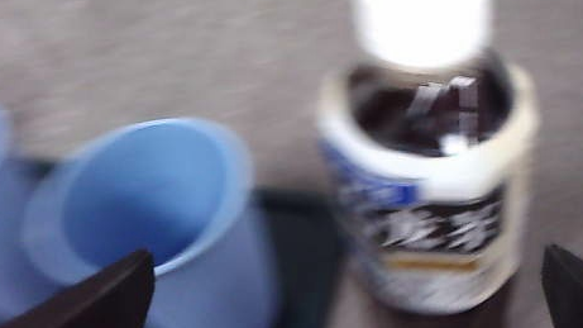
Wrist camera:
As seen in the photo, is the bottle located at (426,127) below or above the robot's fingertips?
above
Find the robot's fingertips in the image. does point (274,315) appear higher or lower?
lower
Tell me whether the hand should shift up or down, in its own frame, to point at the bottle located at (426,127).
up
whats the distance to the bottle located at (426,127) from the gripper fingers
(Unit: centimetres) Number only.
3.9
